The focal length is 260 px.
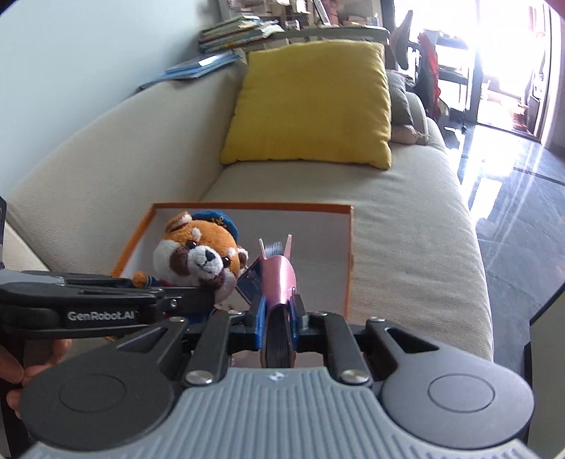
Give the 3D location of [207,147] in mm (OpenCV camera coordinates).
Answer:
(-186, -248, 666)

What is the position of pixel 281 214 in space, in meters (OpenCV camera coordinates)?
(0.005, -0.030, 0.313)

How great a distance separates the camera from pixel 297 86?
23.92 inches

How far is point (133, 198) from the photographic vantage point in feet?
1.54

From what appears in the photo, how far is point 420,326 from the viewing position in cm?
29.6

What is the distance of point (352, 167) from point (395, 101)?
275mm

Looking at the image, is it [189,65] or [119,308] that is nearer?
[119,308]

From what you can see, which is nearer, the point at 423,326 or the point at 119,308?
the point at 119,308

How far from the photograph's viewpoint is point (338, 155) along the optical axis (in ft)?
1.84

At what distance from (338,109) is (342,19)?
4.655 ft

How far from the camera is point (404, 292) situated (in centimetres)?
33.2

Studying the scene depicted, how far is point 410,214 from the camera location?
0.43 m

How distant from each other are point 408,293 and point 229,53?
906 mm

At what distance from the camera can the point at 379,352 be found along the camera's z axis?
0.07 meters

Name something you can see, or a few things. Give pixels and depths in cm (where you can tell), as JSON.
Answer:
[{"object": "orange box", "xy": [350, 254]}, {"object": "pink tape dispenser", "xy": [279, 279], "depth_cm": 12.9}]

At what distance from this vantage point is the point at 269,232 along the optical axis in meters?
0.32

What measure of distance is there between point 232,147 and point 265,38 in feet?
1.61

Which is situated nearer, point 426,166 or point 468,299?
point 468,299
